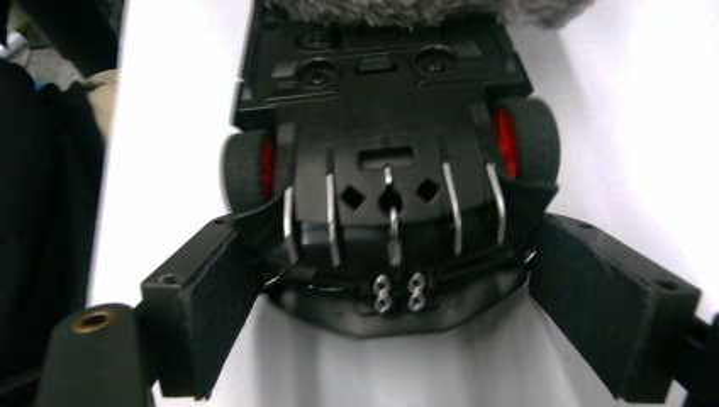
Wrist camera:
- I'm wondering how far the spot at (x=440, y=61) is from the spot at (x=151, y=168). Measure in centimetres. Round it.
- The direct distance between the spot at (x=151, y=168) and the spot at (x=440, y=61) works out to 10 cm.
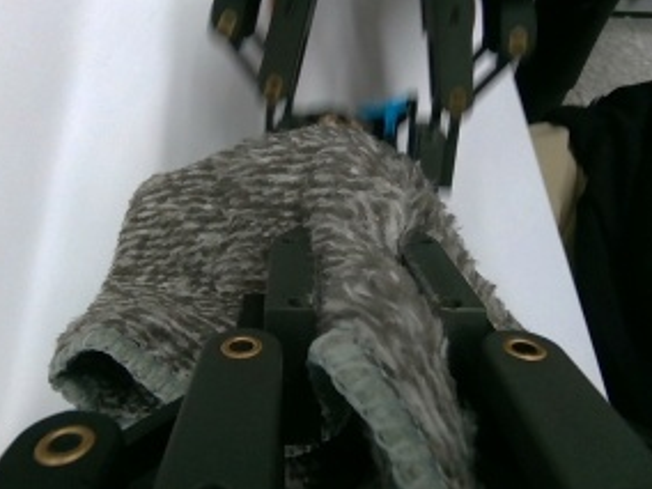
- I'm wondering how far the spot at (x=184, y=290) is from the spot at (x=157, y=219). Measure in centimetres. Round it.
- The direct distance between the spot at (x=157, y=219) and the spot at (x=184, y=290) works out to 2 cm.
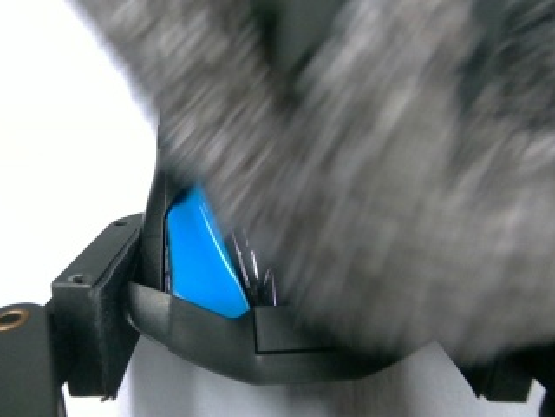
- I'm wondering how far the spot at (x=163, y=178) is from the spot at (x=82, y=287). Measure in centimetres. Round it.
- The direct distance between the spot at (x=82, y=287) and the spot at (x=163, y=178) works out to 3 cm.
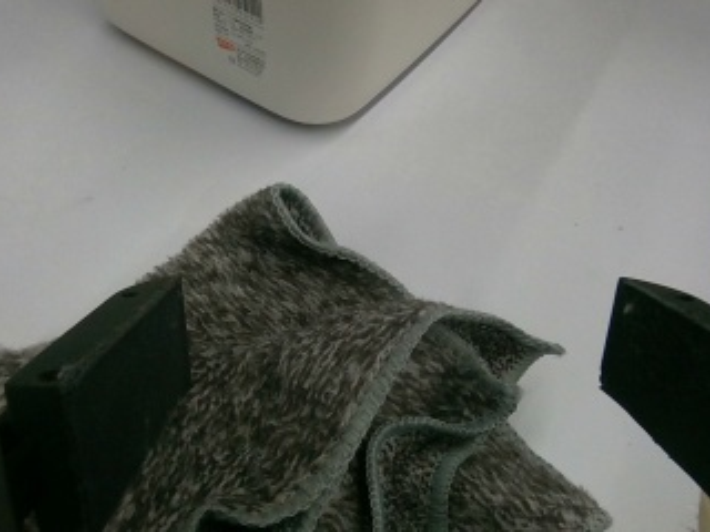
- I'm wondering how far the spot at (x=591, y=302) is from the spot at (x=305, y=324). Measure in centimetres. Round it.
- The direct distance between the spot at (x=305, y=324) and the spot at (x=591, y=302) works out to 12 cm.
